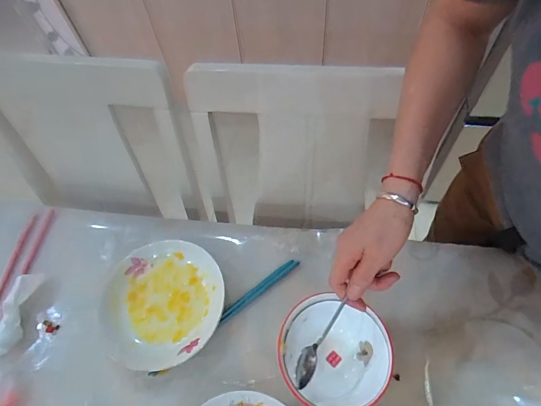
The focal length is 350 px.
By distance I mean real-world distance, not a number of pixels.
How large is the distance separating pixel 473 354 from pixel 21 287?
611 mm

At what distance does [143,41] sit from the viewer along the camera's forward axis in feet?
5.424

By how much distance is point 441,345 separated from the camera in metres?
0.461

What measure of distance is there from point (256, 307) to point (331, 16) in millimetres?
1203

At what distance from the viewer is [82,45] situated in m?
1.607

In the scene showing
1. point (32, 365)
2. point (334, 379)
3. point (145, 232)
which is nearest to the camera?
point (334, 379)

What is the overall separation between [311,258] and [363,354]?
0.148 m

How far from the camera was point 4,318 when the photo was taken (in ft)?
1.573

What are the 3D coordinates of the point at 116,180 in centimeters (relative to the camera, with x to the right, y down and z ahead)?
(-29.3, -4.3, 67.6)

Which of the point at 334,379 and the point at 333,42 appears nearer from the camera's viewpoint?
the point at 334,379

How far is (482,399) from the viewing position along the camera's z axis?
42.5 cm

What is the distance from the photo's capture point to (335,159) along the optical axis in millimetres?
564

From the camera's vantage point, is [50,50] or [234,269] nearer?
[234,269]

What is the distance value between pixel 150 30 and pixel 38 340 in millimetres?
1481

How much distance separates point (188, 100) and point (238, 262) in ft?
0.840

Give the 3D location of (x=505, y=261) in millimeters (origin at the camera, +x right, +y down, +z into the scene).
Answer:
(341, 83, 515)

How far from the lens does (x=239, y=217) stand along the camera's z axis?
2.287ft

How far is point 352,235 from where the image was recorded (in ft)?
1.254

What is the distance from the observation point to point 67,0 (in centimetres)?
137.5

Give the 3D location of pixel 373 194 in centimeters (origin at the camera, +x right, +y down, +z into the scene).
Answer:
(17.4, -1.6, 59.5)

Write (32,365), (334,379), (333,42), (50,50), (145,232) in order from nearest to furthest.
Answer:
(334,379), (32,365), (145,232), (333,42), (50,50)

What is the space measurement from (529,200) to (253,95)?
351mm
